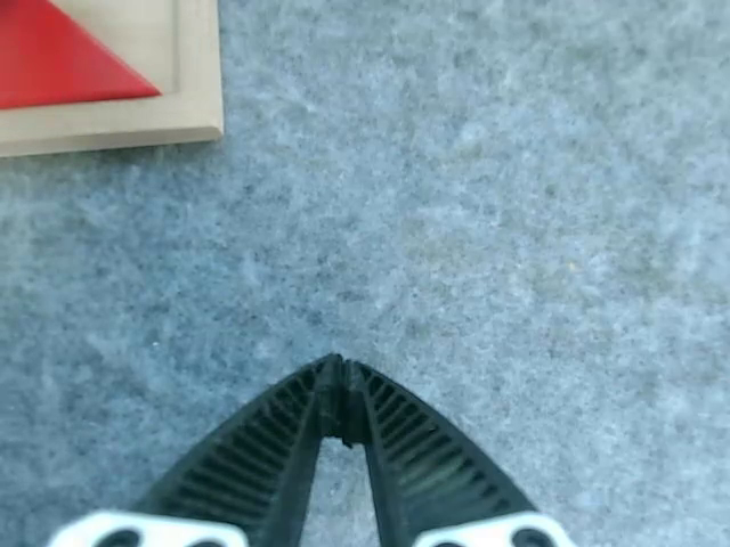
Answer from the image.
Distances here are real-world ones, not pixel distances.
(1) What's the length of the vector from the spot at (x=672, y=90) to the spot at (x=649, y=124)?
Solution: They're about 1.3 centimeters apart.
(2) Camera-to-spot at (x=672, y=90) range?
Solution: About 15.1 centimeters.
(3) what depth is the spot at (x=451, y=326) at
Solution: The camera is 13.9 centimeters from the spot at (x=451, y=326).
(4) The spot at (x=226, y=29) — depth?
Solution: 15.0 centimeters.
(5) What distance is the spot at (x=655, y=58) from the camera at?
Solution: The camera is 15.2 centimeters from the spot at (x=655, y=58).
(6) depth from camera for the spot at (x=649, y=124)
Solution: It's roughly 14.9 centimeters from the lens.
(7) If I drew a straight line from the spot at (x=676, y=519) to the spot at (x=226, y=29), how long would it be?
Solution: About 18.2 centimeters apart.
